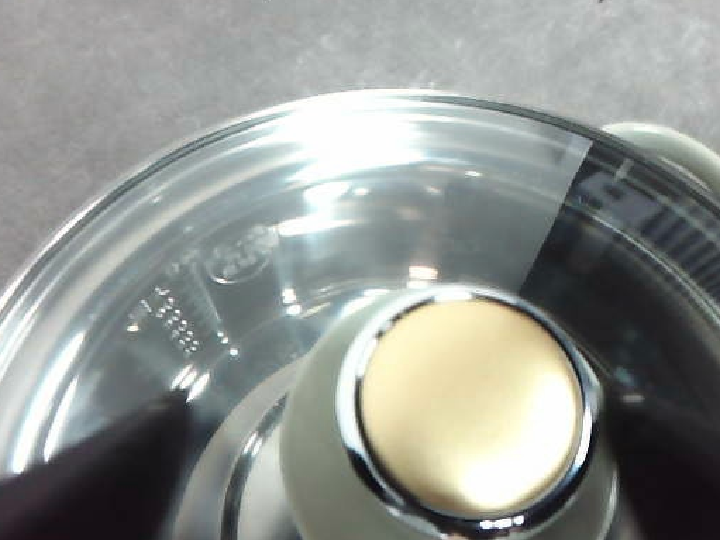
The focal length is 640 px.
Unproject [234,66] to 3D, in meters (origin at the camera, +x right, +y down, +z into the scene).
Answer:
(-0.079, -0.128, 0.412)

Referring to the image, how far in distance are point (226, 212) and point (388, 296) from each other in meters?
0.09

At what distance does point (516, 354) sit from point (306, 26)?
36.6 cm

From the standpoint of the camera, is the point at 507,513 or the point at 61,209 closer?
the point at 507,513

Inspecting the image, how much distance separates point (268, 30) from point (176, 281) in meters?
0.28

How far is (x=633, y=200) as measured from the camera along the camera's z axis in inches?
7.93

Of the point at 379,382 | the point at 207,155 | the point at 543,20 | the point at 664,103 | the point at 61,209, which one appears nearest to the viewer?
the point at 379,382

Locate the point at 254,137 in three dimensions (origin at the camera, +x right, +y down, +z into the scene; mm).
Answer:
(-34, -43, 208)

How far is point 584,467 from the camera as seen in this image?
0.346ft

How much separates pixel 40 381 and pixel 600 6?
1.388 feet

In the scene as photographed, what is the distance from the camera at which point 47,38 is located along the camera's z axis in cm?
42.3

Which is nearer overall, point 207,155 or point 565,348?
point 565,348

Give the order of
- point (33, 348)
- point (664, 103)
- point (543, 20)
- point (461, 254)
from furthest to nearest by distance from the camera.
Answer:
point (543, 20)
point (664, 103)
point (461, 254)
point (33, 348)

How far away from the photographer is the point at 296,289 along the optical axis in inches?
8.73

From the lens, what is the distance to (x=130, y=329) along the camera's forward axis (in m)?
0.20

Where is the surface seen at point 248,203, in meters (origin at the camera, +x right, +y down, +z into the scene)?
(-0.036, -0.021, 0.209)

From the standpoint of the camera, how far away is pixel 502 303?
4.83 inches

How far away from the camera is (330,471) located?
0.420 ft

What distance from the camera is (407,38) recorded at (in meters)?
0.42

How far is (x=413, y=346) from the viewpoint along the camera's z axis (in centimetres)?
11.8

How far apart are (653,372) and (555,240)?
5.4 centimetres

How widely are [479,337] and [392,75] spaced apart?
0.32m

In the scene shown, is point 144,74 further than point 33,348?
Yes
